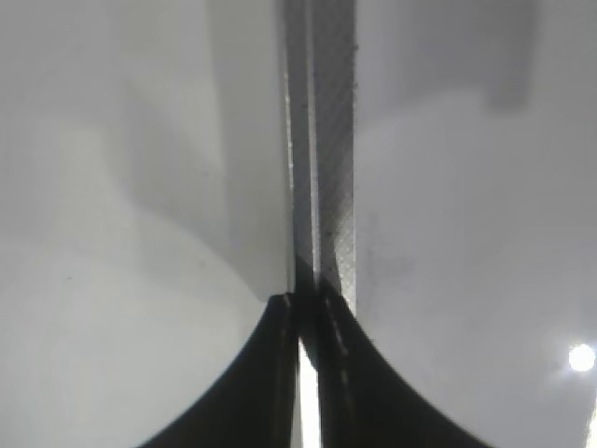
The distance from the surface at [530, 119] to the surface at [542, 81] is 10 millimetres.
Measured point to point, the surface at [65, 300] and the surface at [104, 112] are 59 millimetres apart.
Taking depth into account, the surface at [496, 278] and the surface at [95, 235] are 123 millimetres apart.
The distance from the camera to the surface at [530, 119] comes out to 131 millimetres.
